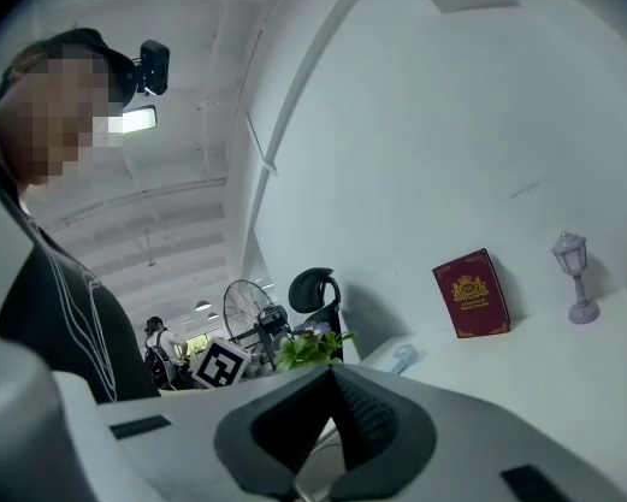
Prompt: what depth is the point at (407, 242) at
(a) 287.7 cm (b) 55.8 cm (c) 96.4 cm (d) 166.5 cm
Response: (b)

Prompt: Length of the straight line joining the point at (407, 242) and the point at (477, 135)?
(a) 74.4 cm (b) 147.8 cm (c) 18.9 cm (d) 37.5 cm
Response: (d)

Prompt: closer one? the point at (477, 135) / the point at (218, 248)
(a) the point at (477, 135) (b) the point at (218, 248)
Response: (a)

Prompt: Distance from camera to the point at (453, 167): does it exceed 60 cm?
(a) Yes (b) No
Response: (b)

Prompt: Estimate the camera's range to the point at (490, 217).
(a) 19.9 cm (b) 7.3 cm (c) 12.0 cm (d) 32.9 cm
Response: (d)

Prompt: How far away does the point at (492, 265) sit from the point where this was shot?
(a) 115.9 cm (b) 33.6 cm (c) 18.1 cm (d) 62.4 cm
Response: (b)

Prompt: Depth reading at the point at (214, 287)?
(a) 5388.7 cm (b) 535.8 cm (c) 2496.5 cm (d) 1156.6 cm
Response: (b)

